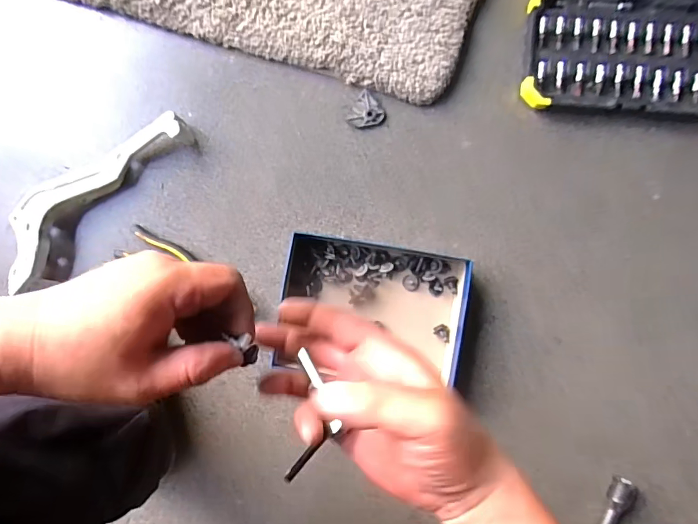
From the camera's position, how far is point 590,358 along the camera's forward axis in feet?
1.92

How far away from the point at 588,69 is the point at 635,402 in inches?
16.93

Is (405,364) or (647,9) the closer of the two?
(405,364)

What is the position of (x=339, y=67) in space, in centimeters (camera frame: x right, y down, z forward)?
(-1.4, -25.7, 56.6)

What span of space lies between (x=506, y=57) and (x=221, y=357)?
1.825ft

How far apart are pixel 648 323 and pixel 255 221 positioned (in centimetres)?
53.4

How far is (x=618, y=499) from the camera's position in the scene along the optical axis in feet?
1.81

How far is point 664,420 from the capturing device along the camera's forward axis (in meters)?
0.58

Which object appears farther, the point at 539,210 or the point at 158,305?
the point at 539,210

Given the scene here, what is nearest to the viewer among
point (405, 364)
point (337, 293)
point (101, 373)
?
point (101, 373)

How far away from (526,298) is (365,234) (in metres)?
0.22

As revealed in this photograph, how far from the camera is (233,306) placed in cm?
26.0

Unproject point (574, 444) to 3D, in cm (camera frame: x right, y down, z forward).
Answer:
(28.2, 23.0, 57.1)

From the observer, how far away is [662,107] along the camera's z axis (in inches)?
23.01

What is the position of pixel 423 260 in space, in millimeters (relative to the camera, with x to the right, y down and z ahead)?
(93, -2, 559)

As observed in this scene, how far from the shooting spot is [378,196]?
0.57 metres

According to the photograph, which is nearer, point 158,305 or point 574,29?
point 158,305

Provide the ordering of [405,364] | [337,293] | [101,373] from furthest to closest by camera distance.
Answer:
1. [337,293]
2. [405,364]
3. [101,373]

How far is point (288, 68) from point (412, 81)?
16.7cm

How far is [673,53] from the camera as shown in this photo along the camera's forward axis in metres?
0.60

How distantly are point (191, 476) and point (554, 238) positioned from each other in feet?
1.87

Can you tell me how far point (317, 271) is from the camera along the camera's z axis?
1.816 ft

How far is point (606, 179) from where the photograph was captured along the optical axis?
0.60 meters
